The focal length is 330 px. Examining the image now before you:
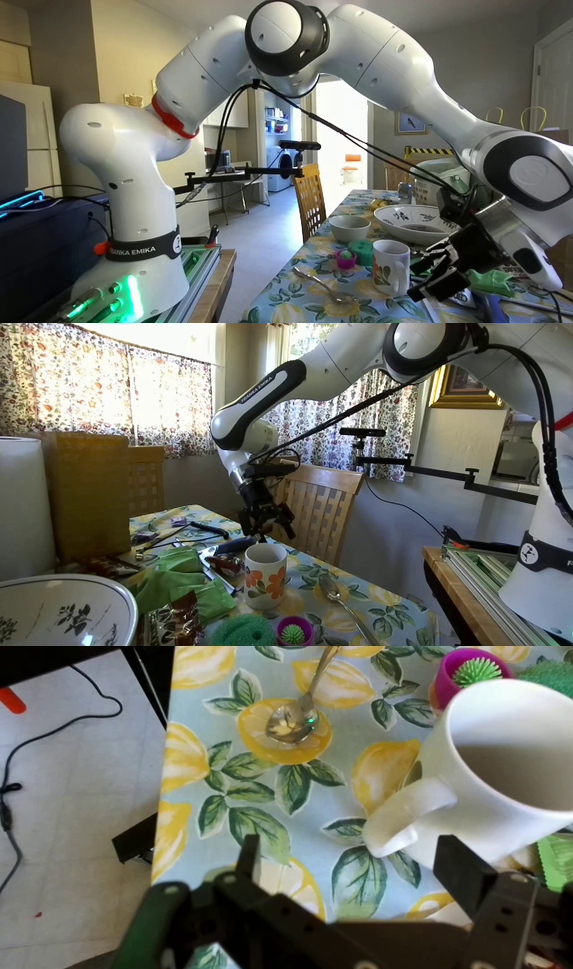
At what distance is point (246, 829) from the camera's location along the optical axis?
0.770ft

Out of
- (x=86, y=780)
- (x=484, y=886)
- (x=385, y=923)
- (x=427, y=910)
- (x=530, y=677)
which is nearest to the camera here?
(x=385, y=923)

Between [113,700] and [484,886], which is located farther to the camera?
[113,700]

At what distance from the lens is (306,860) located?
22.7 centimetres

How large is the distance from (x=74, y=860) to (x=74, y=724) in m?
0.523

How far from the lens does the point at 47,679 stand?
4.147 ft

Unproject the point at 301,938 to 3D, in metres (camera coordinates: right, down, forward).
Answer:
(0.003, 0.032, 0.081)

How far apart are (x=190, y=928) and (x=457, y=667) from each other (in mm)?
299

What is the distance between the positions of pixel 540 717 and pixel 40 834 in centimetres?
122.4

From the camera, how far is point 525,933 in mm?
83

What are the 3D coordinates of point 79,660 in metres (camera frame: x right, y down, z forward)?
(-0.268, -0.192, 0.424)

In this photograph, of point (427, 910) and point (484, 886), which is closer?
point (484, 886)

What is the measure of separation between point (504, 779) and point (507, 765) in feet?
0.039

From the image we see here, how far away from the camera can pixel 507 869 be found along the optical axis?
8.96 inches

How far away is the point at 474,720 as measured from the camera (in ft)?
0.641

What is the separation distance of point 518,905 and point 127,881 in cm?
101.4

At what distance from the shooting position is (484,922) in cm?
8.6

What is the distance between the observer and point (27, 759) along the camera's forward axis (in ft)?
3.663

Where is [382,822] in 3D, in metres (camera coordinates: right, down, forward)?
(0.051, 0.007, 0.176)

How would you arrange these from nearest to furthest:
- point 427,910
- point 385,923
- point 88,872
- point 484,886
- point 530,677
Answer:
point 385,923, point 484,886, point 427,910, point 530,677, point 88,872

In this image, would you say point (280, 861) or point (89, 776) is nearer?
point (280, 861)

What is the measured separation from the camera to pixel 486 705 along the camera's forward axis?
0.605 ft

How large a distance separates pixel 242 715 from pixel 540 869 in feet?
0.833
